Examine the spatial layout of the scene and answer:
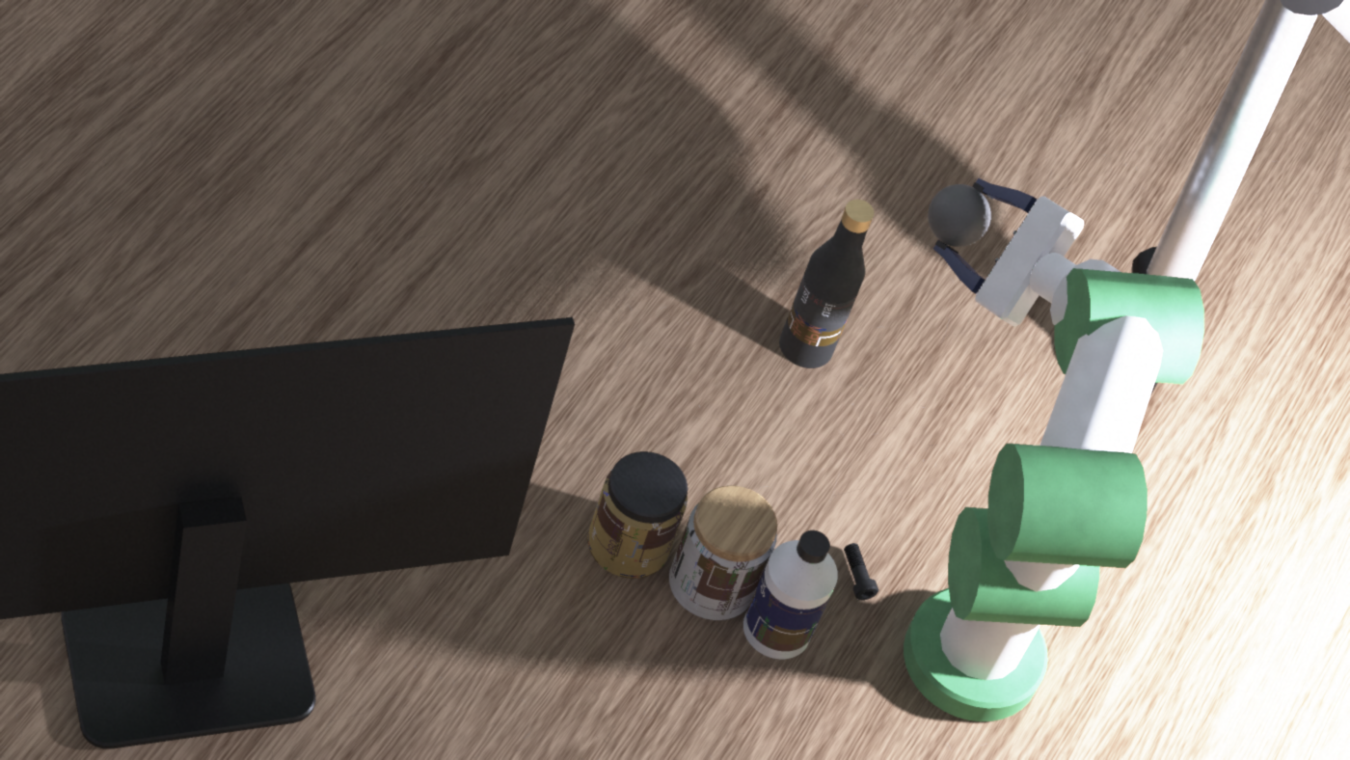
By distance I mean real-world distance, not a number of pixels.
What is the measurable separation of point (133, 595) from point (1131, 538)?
35.60 inches

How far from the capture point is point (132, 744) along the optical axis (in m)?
2.639

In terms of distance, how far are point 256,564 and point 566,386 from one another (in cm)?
50.0

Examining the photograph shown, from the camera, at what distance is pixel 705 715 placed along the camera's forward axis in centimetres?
278.8

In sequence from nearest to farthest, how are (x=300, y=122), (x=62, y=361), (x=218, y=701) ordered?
(x=218, y=701), (x=62, y=361), (x=300, y=122)

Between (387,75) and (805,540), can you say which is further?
(387,75)

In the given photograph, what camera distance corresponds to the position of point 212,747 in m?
2.660

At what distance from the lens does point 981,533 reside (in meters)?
2.693

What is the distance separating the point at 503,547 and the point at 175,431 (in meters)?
0.411

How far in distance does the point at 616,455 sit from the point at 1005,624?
0.453m

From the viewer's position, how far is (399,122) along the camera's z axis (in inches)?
124.29

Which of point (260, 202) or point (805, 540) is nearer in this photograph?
point (805, 540)

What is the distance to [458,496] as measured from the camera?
2594 millimetres

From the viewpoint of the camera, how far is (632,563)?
283.5cm

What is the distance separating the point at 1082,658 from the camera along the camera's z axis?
114.85 inches

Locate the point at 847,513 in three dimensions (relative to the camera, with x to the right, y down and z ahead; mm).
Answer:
(178, 138, 2965)

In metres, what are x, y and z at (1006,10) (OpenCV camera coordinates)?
(0.400, -0.446, 3.455)
